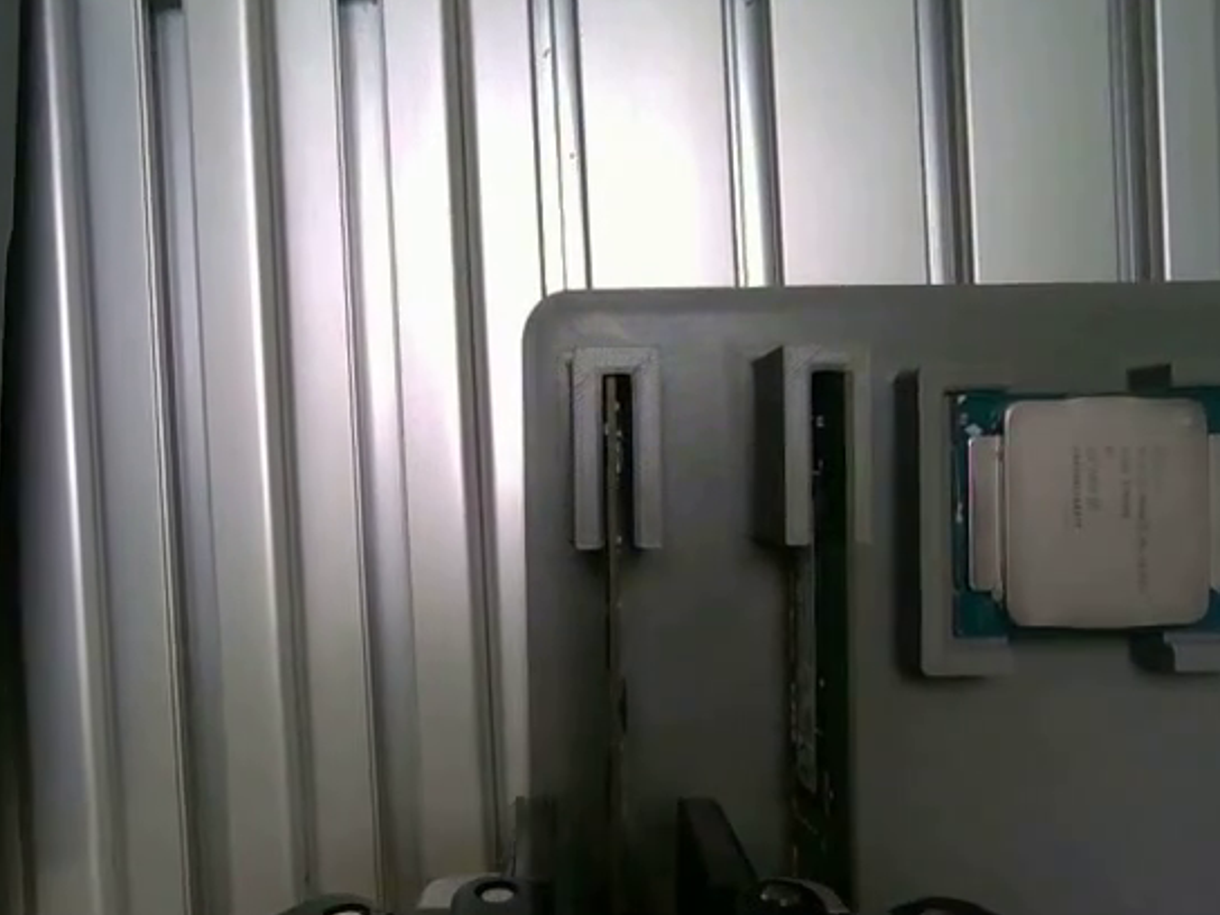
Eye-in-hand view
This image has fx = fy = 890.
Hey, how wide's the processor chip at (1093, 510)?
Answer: approx. 3.9 centimeters
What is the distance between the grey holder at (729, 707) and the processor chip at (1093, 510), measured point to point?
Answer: approx. 7.6 centimeters
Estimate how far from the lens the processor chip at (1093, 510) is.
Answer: approx. 16.0 centimeters
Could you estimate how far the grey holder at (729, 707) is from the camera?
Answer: approx. 17.4 centimeters
